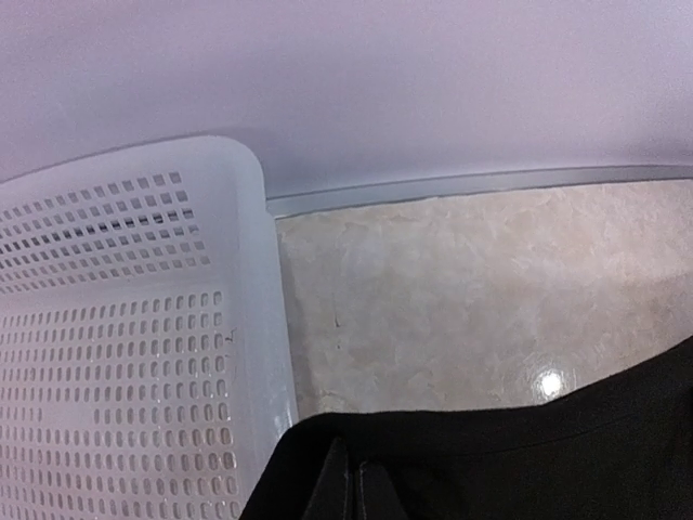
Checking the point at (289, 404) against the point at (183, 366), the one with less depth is the point at (289, 404).
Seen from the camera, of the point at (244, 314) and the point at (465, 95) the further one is the point at (465, 95).
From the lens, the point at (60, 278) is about 23.7 cm away.
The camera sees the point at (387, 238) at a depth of 29.1 cm.
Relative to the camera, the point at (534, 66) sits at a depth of 23.6 cm.
